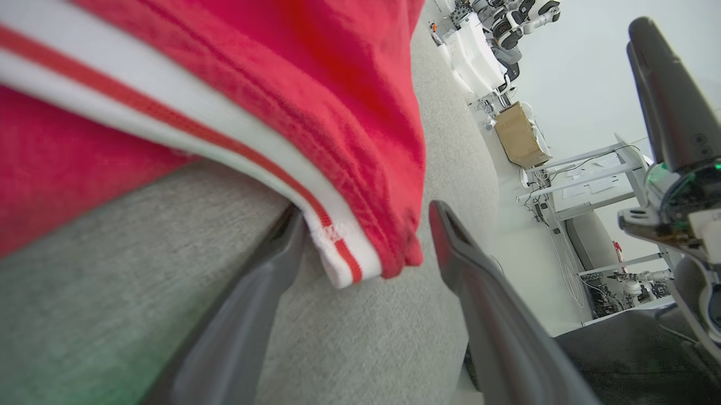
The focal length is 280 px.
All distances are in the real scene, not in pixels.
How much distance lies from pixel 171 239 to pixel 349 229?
5.2 centimetres

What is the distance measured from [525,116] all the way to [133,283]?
2.93 metres

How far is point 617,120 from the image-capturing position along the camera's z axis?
2433mm

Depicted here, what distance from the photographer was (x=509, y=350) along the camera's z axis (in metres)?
0.06

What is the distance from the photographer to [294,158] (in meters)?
0.09

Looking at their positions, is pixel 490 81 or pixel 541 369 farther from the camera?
pixel 490 81

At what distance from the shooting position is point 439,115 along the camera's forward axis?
23.1 centimetres

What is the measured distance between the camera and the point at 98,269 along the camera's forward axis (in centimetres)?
5.0

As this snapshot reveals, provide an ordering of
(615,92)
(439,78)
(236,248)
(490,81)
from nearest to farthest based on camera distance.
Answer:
(236,248) < (439,78) < (490,81) < (615,92)

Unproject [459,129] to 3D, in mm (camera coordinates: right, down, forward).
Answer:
(93, -61, 260)

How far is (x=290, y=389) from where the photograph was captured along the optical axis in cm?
7.3

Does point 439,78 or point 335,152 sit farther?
point 439,78

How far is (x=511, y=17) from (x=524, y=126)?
93.1 centimetres

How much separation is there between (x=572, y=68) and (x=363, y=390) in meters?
3.44

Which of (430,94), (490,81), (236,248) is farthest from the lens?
(490,81)

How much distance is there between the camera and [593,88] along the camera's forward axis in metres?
2.50

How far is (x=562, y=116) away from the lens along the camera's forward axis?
2661mm

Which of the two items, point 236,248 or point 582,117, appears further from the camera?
point 582,117

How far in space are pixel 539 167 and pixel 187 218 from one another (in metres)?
3.14

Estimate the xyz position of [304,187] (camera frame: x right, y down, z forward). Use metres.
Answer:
(-0.018, -0.002, 0.087)

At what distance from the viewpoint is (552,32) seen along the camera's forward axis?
257.2cm

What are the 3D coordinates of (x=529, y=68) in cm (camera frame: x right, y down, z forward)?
(169.4, -126.8, 271.5)

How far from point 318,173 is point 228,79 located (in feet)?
0.12
